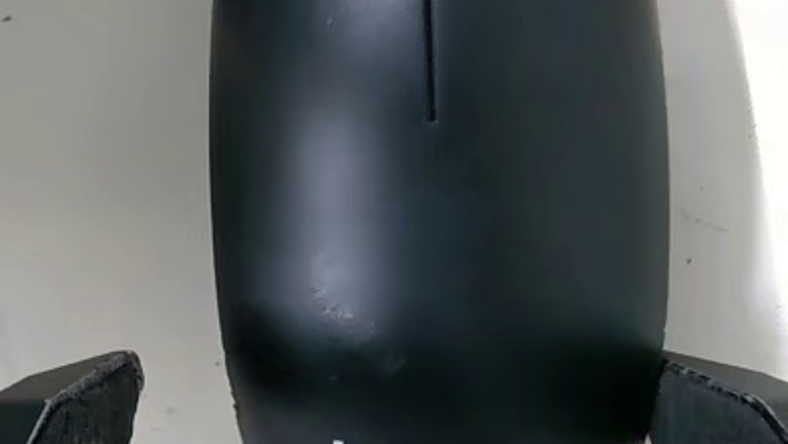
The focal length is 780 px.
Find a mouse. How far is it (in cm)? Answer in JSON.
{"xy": [441, 219], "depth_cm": 9.1}
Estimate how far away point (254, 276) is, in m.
0.10
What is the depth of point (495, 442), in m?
0.09
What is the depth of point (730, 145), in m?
0.12
